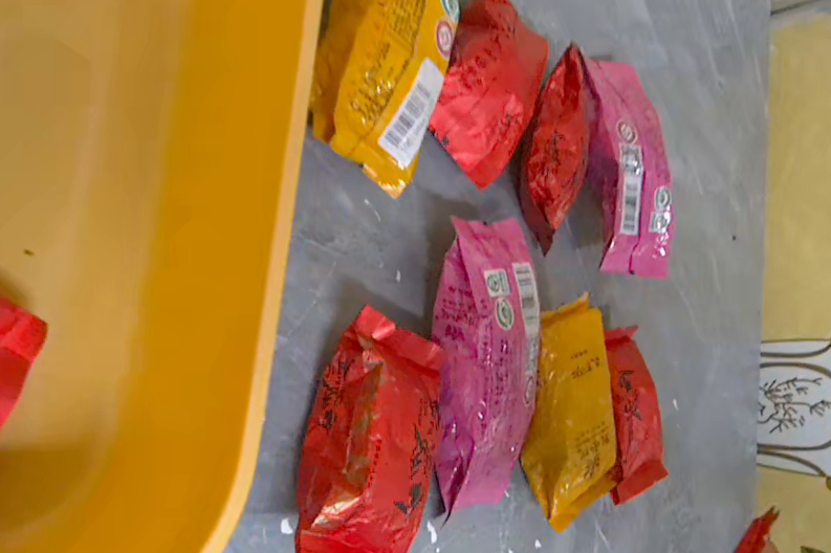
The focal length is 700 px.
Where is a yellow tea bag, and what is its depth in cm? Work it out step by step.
Location: (568, 451)
Opposite edges: (569, 305), (569, 525)
Size in pixels = 525 - 305 = 220 px
Real size ~ 11.3 cm
Distance from the camera = focal length * real size / size in pixels = 700 * 11.3 / 220 = 36.0 cm
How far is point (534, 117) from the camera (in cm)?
38.1
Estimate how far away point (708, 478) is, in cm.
57.8
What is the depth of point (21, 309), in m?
0.189
